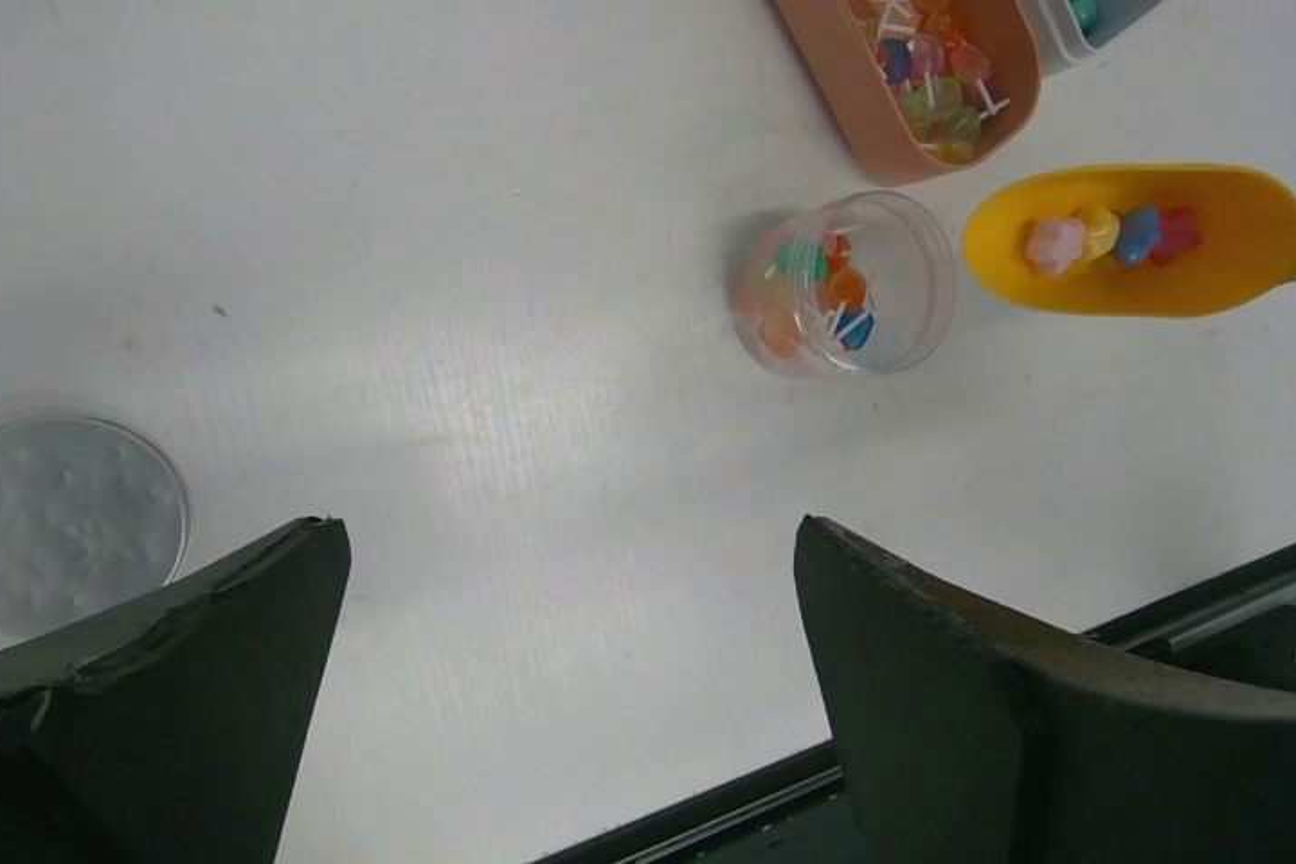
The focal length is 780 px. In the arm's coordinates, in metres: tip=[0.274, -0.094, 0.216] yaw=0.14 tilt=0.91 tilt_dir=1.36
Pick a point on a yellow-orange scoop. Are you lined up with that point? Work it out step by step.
Yellow-orange scoop: pixel (1260, 251)
Spot straight below the gripper: (382, 464)
Error right in the image ≈ 0.301 m
Error up in the image ≈ 0.085 m
Image right, in the arm's axes = (cos(yaw), sin(yaw)) = (cos(0.14), sin(0.14)) = (0.990, 0.140)
Image up, in the arm's axes = (-sin(yaw), cos(yaw)) = (-0.140, 0.990)
Move = error right · image right + error up · image up = 0.301 · (0.990, 0.140) + 0.085 · (-0.140, 0.990) = (0.286, 0.126) m
Goal = tip + move = (0.274, -0.094) + (0.286, 0.126) = (0.560, 0.032) m
Length of the move = √(0.286² + 0.126²) = 0.313 m
Lined up (within 0.02 m)? 0.313 ≥ 0.02, so no
